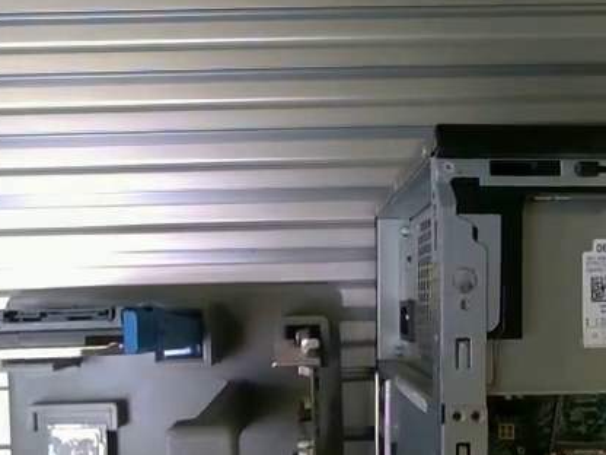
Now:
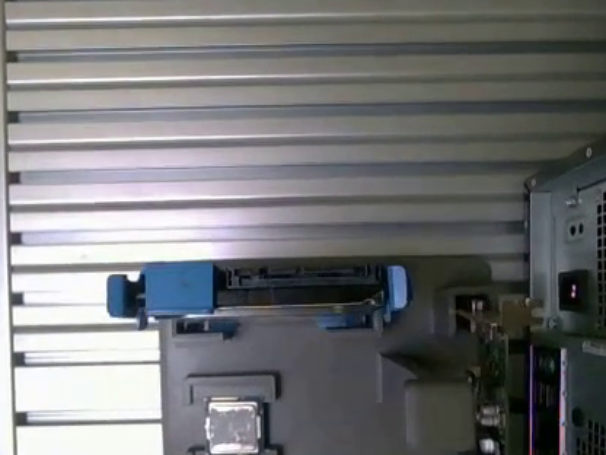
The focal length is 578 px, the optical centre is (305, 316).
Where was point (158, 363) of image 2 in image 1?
[6, 389]
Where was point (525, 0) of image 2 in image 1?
[375, 25]
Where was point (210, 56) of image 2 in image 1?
[60, 83]
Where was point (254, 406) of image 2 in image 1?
[96, 434]
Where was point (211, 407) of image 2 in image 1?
[54, 435]
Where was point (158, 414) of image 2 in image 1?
[7, 440]
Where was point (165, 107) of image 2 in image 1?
[15, 134]
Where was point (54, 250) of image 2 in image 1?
out of view
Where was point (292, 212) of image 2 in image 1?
[141, 239]
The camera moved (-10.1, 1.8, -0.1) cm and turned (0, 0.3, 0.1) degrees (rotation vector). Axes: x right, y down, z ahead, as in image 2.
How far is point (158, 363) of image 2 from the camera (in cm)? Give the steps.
In image 1: (6, 389)
Lens distortion: small
Without the rotation = (6, 389) rotated by (0, -0.3, -0.1) degrees = (2, 390)
Disparity in x = 2 − 158 = -156 px
Pixels from centre = 2 − 305 = -303 px
Depth = (focal length × move right − pixels from centre × move ahead) ÷ disparity = (578 × (-10.1) − (-303) × (-0.1)) ÷ (-156) = (-5837.8 − 30.3) ÷ (-156) = -5868.1 ÷ (-156) = 37.6 cm
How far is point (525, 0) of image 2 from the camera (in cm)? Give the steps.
In image 1: (375, 25)
Lens distortion: small
Without the rotation = (375, 25) rotated by (0, -0.3, -0.1) degrees = (371, 25)
Disparity in x = 371 − 525 = -154 px
Pixels from centre = 371 − 305 = 66 px
Depth = (focal length × move right − pixels from centre × move ahead) ÷ disparity = (578 × (-10.1) − 66 × (-0.1)) ÷ (-154) = (-5837.8 − (-6.6)) ÷ (-154) = -5831.2 ÷ (-154) = 37.9 cm
